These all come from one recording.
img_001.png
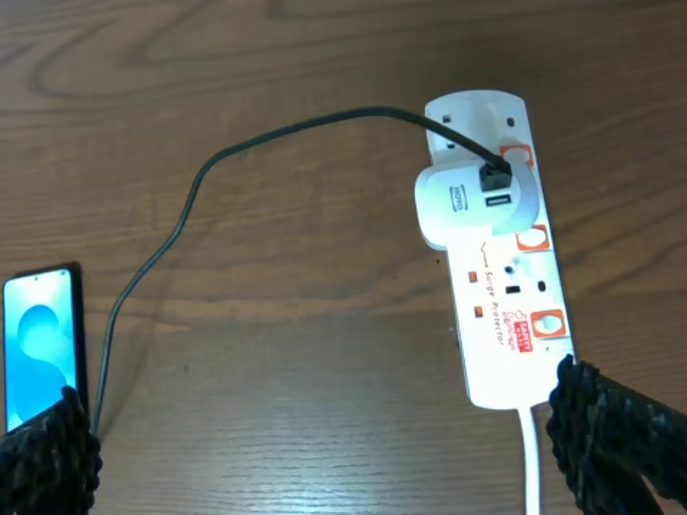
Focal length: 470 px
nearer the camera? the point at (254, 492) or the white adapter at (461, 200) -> Between the point at (254, 492) and the white adapter at (461, 200), the one closer to the camera is the white adapter at (461, 200).
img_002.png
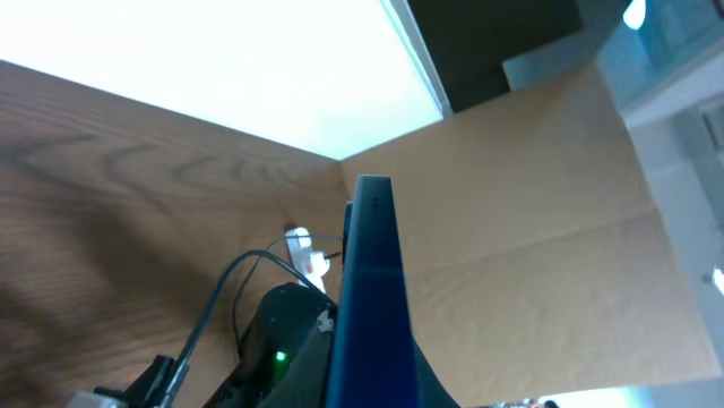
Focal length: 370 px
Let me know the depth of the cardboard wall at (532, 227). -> Measured from the camera, the cardboard wall at (532, 227) is 0.978m away.
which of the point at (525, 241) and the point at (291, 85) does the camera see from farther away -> Seen from the camera, of the point at (525, 241) and the point at (291, 85) the further one is the point at (525, 241).
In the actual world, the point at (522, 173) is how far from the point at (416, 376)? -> The actual distance between the point at (522, 173) and the point at (416, 376) is close to 1.016m.
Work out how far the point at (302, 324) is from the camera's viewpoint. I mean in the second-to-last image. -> The depth of the point at (302, 324) is 0.342m.
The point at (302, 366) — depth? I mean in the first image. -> Seen from the camera, the point at (302, 366) lies at a depth of 0.338m.
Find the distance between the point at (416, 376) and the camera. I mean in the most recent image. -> Judging by eye, the point at (416, 376) is 0.062m from the camera.
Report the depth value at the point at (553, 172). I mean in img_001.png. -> The point at (553, 172) is at a depth of 0.329m.
